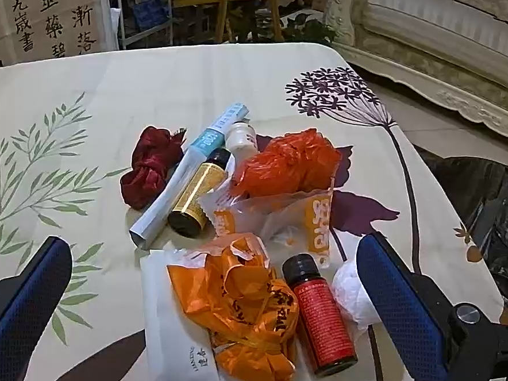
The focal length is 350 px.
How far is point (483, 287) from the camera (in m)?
0.17
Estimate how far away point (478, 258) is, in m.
0.19
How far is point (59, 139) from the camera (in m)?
0.32
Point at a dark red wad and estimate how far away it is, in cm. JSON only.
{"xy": [151, 168], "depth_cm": 25.0}
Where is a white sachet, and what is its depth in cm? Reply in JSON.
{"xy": [177, 337], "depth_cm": 16.9}
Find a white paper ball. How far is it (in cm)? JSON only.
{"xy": [352, 294], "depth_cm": 15.4}
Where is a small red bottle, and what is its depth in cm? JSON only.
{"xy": [320, 317], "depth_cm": 15.7}
